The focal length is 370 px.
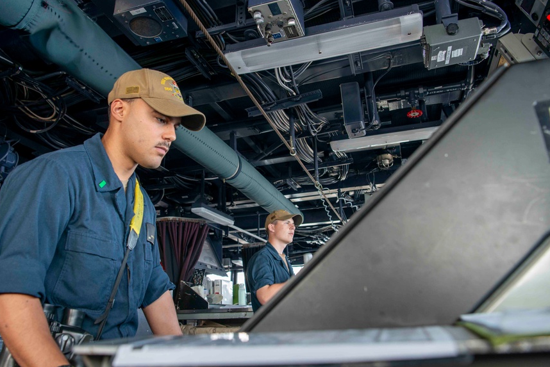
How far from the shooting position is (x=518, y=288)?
0.47 meters

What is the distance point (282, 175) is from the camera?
5753 millimetres

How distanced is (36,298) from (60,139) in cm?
378

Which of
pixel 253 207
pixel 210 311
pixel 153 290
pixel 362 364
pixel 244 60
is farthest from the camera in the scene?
pixel 253 207

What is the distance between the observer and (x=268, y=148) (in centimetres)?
465

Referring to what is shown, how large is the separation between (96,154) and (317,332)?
103 centimetres

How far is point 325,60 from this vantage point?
3189mm

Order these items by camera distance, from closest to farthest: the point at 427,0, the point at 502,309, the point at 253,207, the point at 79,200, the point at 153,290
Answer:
1. the point at 502,309
2. the point at 79,200
3. the point at 153,290
4. the point at 427,0
5. the point at 253,207

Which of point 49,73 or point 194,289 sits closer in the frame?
point 49,73

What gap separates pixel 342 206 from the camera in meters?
6.08

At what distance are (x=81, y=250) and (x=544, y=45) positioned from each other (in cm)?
252

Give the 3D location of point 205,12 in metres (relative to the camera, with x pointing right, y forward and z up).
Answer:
(-0.45, 2.38, 1.10)

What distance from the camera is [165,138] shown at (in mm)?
1320

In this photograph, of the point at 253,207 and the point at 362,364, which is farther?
the point at 253,207

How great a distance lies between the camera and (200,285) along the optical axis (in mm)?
5592

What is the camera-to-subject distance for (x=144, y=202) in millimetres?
1416

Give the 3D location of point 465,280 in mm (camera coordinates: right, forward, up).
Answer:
(245, 491, -125)

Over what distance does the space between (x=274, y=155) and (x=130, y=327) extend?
4.04m

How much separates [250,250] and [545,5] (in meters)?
4.93

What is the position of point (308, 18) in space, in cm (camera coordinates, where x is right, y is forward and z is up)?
(24, 274, 120)

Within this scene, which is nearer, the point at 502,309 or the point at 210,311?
the point at 502,309

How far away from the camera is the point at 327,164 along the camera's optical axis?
16.1 feet

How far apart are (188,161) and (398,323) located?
4.96m
